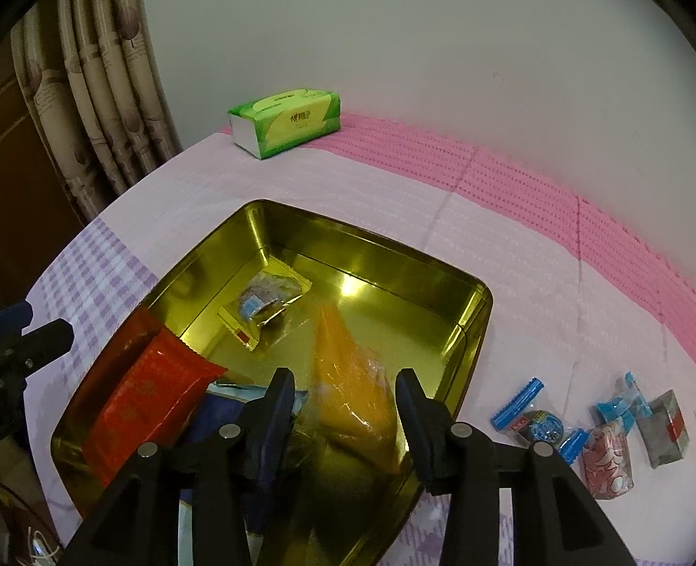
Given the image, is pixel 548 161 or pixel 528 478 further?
pixel 548 161

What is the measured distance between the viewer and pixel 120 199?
323 mm

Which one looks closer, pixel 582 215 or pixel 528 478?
pixel 528 478

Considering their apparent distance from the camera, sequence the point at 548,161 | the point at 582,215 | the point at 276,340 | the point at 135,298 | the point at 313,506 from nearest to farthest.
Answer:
the point at 313,506
the point at 276,340
the point at 135,298
the point at 582,215
the point at 548,161

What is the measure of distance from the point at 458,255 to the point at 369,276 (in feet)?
0.27

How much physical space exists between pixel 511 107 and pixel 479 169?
10.8 cm

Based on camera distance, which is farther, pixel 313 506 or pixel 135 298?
pixel 135 298

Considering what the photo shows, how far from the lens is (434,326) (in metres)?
0.18

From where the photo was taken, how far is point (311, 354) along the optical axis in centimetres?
17.3

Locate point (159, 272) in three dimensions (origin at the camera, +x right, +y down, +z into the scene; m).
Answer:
(-0.169, -0.012, 0.219)

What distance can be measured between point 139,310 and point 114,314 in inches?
3.75

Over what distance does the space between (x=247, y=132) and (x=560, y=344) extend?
410 millimetres

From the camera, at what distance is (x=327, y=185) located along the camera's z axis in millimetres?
290

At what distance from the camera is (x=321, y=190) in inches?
11.23

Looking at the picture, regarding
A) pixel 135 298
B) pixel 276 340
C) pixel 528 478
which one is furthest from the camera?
pixel 135 298

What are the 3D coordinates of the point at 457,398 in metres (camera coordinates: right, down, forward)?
(0.048, 0.049, 0.112)

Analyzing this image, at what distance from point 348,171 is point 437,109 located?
18.6 centimetres

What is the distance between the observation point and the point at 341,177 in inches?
11.86

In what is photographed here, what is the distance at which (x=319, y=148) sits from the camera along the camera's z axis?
35.0 cm

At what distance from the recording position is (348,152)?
0.34m

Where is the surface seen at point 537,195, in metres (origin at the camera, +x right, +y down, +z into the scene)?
(0.232, -0.112, 0.287)

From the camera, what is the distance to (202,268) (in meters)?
0.18

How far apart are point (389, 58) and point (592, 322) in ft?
1.38
